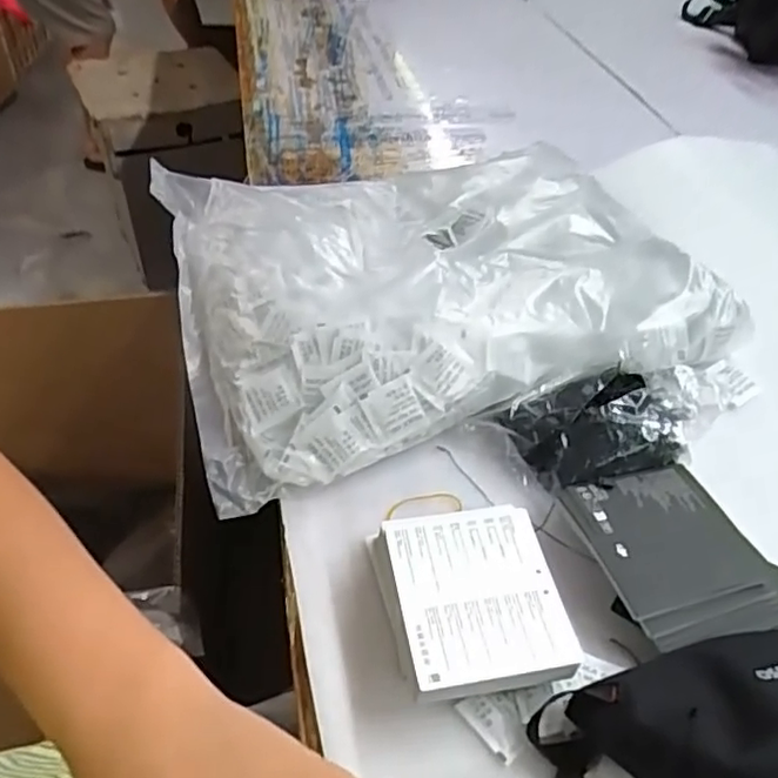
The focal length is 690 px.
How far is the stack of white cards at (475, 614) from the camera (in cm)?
41.2
